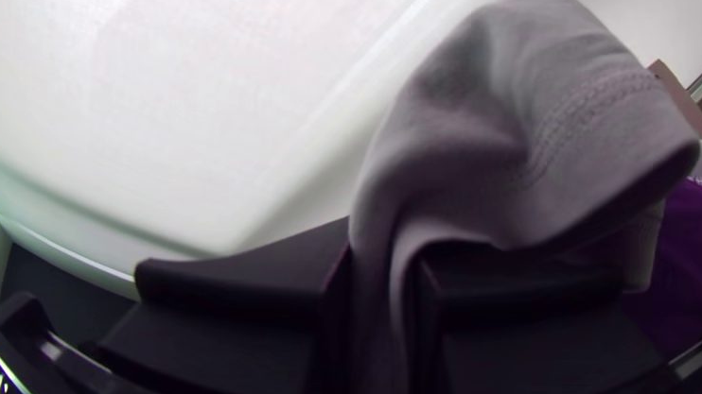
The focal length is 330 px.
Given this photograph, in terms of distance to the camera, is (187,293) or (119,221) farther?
(119,221)

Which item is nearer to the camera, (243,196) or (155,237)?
(243,196)

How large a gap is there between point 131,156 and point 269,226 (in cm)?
34.7

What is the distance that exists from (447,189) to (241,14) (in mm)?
340

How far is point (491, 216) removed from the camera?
73 millimetres

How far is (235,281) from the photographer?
43 mm

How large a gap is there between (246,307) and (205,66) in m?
0.405

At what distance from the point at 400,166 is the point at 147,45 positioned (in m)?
0.412

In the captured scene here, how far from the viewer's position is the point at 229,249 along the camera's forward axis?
2.831ft

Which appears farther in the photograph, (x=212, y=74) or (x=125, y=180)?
(x=125, y=180)

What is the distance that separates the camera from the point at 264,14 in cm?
31.0

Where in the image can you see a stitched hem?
(600, 107)

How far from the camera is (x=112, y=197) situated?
629 mm

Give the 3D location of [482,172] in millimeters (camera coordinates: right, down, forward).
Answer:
(30, -5, 71)

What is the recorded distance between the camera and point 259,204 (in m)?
0.654

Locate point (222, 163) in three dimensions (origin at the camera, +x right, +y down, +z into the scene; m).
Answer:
(-0.224, -0.050, 0.536)

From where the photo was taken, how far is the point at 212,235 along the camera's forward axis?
2.578ft

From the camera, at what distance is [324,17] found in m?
0.319
